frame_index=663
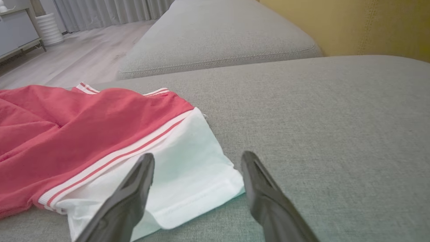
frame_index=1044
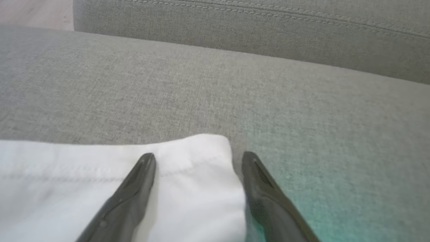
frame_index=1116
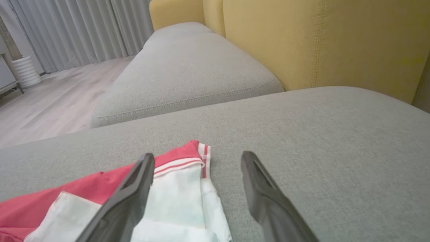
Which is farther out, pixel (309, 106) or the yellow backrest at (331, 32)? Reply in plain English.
Of pixel (309, 106) and the yellow backrest at (331, 32), the camera is farther from the yellow backrest at (331, 32).

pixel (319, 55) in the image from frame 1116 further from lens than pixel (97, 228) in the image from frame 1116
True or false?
True

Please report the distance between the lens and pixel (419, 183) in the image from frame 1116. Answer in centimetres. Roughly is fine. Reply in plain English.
Measured from the camera, pixel (419, 183) in the image from frame 1116 is 20 centimeters away.

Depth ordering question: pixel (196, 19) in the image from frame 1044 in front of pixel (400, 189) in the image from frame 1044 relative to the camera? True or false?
False

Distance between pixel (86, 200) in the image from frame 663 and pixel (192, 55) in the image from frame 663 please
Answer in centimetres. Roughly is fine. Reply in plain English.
The distance from pixel (86, 200) in the image from frame 663 to pixel (192, 55) in the image from frame 663 is 47 centimeters.

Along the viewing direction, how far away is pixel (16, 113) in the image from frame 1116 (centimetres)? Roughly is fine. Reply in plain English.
Looking through the camera, pixel (16, 113) in the image from frame 1116 is about 179 centimeters away.

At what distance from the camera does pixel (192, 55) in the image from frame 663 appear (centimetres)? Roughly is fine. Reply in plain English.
The distance from the camera to pixel (192, 55) in the image from frame 663 is 56 centimeters.

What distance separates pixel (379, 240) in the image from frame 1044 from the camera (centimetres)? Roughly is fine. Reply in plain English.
The picture puts pixel (379, 240) in the image from frame 1044 at a depth of 8 centimeters.

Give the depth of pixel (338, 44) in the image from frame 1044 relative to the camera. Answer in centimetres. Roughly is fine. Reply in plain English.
Pixel (338, 44) in the image from frame 1044 has a depth from the camera of 26 centimeters.

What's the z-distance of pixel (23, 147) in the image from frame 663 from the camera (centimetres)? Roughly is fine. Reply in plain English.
The z-distance from the camera to pixel (23, 147) in the image from frame 663 is 18 centimeters.

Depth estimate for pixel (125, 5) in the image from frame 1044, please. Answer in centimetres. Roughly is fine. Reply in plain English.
The scene depth at pixel (125, 5) in the image from frame 1044 is 26 centimeters.

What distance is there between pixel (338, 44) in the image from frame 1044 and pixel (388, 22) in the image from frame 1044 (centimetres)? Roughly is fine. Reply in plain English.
The straight-line distance between pixel (338, 44) in the image from frame 1044 and pixel (388, 22) in the image from frame 1044 is 5 centimeters.

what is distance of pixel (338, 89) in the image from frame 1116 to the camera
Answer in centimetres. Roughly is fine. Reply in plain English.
The z-distance from the camera to pixel (338, 89) in the image from frame 1116 is 43 centimeters.

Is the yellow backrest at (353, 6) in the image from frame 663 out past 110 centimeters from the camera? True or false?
False

